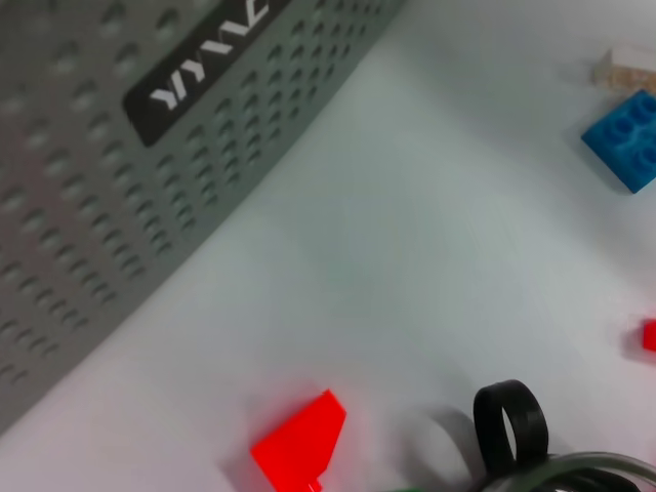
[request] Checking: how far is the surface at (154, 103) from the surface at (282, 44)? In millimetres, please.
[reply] 49 millimetres.
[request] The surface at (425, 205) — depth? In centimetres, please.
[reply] 23.9 centimetres.
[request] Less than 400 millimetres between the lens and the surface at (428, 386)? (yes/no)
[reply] Yes.
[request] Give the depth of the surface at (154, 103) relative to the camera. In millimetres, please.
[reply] 130 millimetres.
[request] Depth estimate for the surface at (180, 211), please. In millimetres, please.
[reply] 179 millimetres.
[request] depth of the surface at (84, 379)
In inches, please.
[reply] 8.2 inches.
